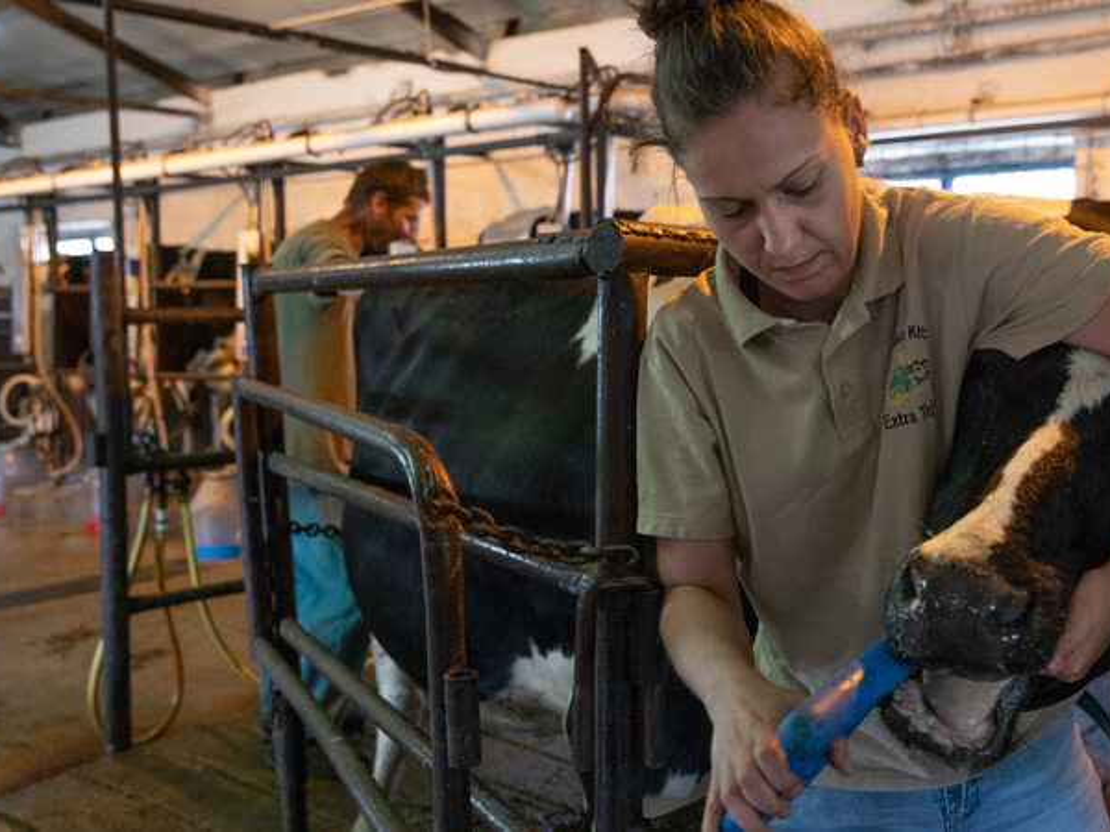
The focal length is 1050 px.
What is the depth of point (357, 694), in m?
1.388
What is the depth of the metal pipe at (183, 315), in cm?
283.8
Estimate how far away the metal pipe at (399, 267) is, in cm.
119.0
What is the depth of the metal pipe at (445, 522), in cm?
123.9
